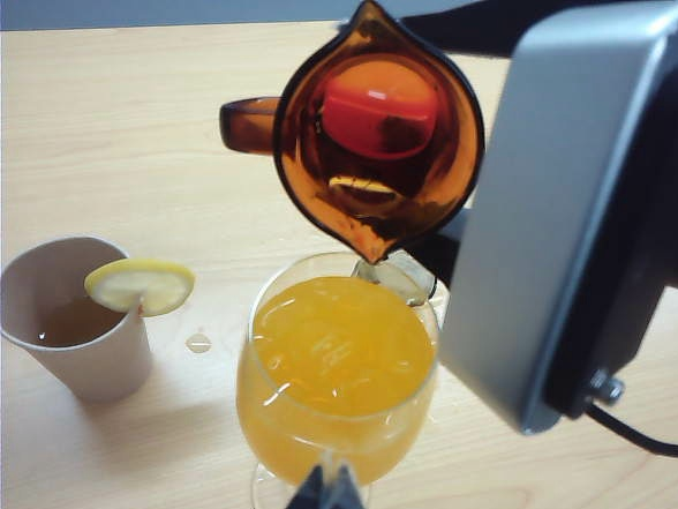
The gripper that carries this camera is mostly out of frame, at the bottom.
Which way, and how far, should the hand shift sideways to be centered on the lemon slice at <141, 284>?
Left 12.0 centimeters
How far is the cup at <379, 139> in front of your fingers, counting only the direction they point?
Around 8.8 centimeters
Are the gripper and the cup at <379, 139> aligned to within 3 centimeters?
No
In the direction the gripper is pointing, how far off is the lemon slice at <141, 284>?
Around 17.8 centimeters
